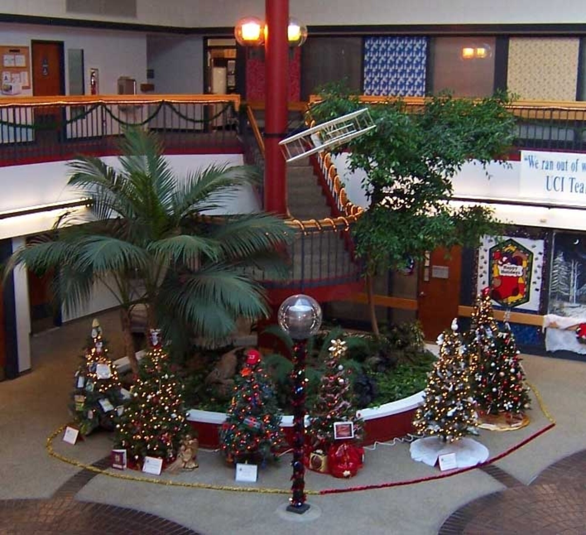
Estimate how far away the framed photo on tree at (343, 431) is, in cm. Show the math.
Endpoints: (333, 430), (354, 430)
Actual size ~ 24.7 cm
Apparent size = 354 - 333 = 21 px
Focal length ~ 960 px
Distance = focal length * actual size / apparent size = 960 * 24.7 / 21 = 1129.1 cm
